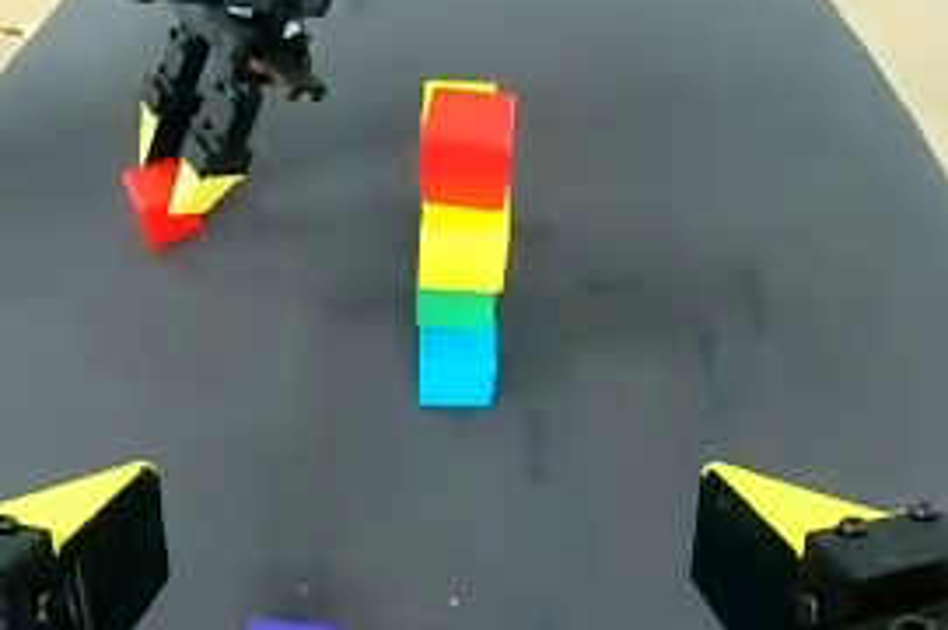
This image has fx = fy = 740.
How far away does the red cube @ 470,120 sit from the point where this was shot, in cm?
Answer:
The camera is 24.7 cm from the red cube @ 470,120.
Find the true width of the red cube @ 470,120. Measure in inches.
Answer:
Just about 1.2 in.
